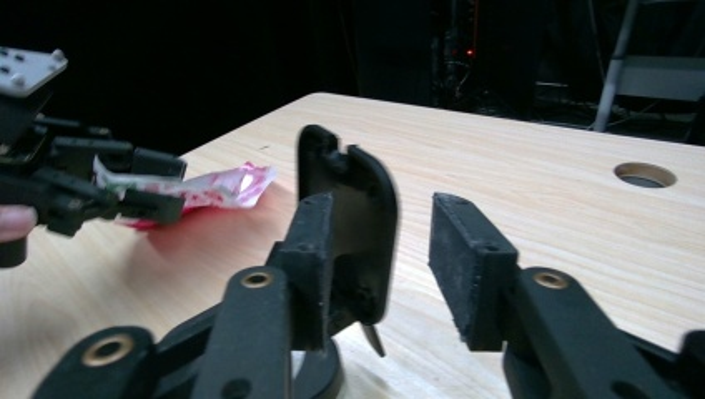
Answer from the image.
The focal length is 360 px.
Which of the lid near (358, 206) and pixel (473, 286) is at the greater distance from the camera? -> the lid near (358, 206)
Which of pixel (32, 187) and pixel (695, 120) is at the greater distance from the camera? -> pixel (695, 120)
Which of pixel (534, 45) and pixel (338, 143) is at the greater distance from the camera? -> pixel (534, 45)
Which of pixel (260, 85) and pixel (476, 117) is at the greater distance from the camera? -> pixel (260, 85)
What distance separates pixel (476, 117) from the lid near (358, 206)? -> roughly 441 mm
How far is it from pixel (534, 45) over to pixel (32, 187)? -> roughly 1745 mm
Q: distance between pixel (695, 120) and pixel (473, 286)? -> roughly 1949 mm
